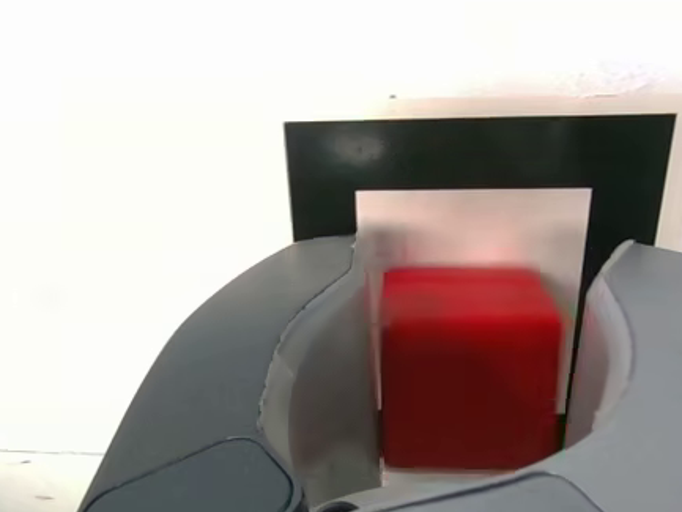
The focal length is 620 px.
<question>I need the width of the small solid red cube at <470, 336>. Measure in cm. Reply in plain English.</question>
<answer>Somewhere near 3.9 cm.</answer>
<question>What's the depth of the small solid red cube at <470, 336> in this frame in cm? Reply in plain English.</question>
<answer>The small solid red cube at <470, 336> sits about 13.6 cm away.</answer>
